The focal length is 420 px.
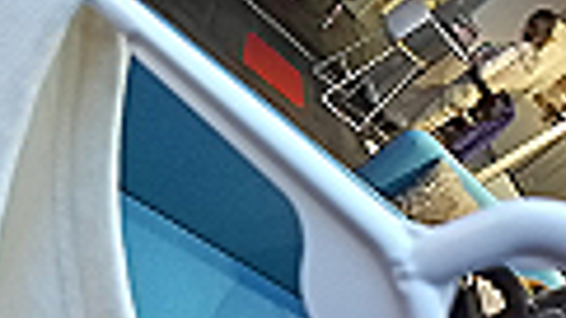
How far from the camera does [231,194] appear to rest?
93.7 cm

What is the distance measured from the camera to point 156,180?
2.948 feet

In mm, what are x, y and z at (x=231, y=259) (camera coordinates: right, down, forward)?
(-125, 244, 1007)

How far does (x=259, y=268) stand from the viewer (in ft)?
3.429

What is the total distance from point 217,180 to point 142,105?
225 millimetres

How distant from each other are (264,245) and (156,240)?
0.264 m

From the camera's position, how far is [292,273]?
3.482 feet

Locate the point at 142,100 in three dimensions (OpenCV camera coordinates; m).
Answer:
(-0.273, -0.114, 0.811)

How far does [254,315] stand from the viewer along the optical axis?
0.939 metres

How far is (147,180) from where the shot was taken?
0.896 meters

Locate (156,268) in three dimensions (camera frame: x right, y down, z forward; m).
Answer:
(-0.253, 0.221, 0.830)

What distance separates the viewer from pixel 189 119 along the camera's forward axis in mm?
837

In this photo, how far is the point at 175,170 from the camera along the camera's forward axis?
89.4 cm

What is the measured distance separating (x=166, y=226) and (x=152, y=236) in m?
0.047

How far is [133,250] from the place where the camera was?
0.814 metres
